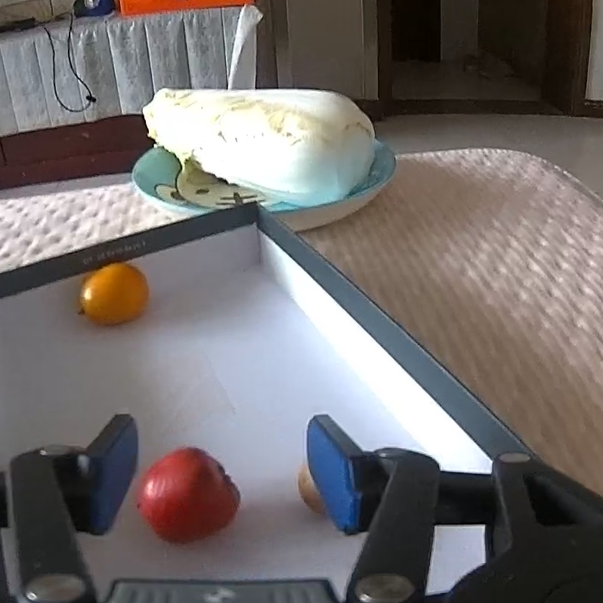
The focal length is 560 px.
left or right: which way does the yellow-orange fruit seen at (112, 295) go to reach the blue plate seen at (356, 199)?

right

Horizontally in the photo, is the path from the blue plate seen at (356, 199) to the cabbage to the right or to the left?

left

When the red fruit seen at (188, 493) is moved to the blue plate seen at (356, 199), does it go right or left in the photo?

right

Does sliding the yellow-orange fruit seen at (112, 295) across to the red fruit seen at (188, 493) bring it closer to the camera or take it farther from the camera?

closer

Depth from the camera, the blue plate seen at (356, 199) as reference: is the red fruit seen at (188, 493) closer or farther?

closer

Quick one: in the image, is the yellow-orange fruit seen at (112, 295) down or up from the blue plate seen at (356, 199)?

down

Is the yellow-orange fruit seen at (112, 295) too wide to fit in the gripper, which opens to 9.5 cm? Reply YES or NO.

NO

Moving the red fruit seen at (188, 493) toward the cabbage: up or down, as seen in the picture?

up

